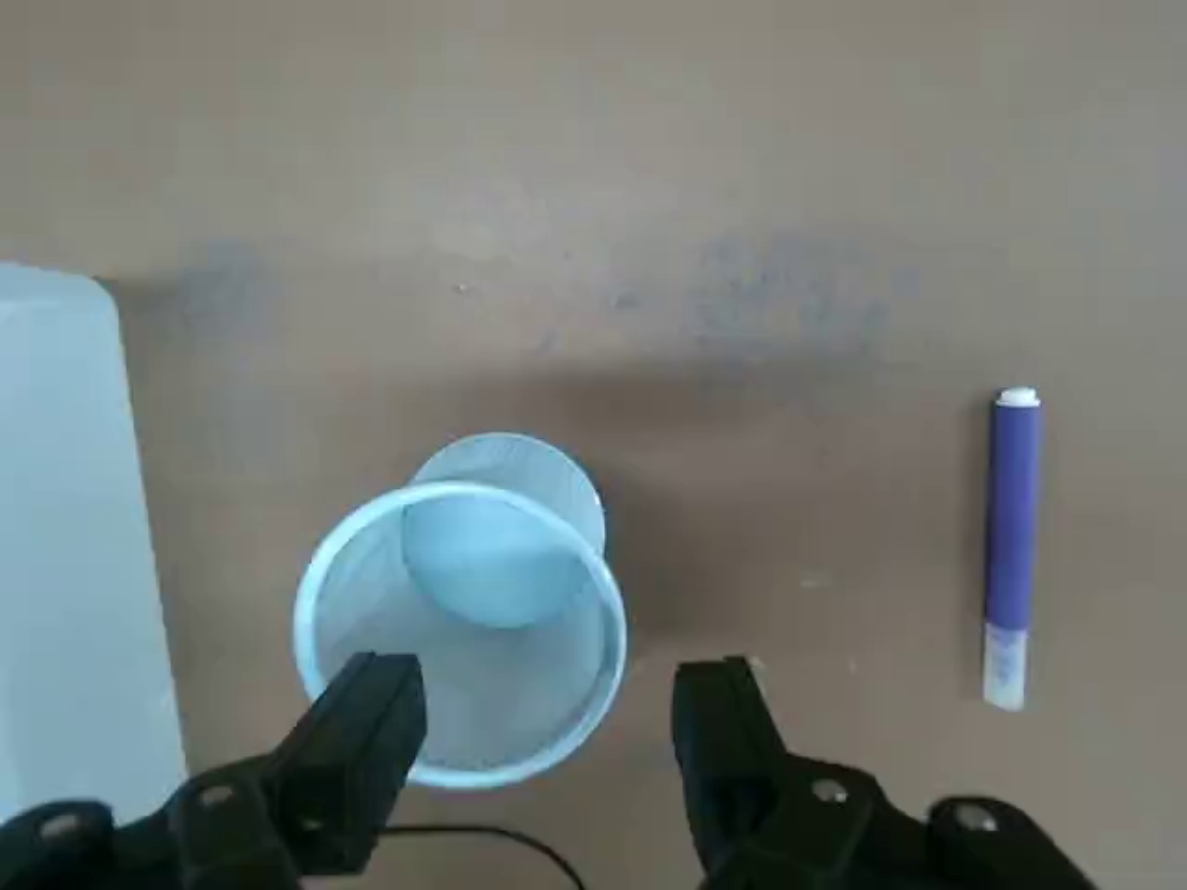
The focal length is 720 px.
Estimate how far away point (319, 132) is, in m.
0.257
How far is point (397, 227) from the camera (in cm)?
26.4
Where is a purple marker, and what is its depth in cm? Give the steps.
Position in the image: (1015, 458)
Edge pixels: (1004, 707), (1019, 388)
Size in pixels = sqrt((1019 - 1004)^2 + (707 - 388)^2) = 319 px
Real size ≈ 13.4 cm
Depth = focal length * real size / size in pixels = 720 * 13.4 / 319 = 30.2 cm
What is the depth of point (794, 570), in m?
0.293
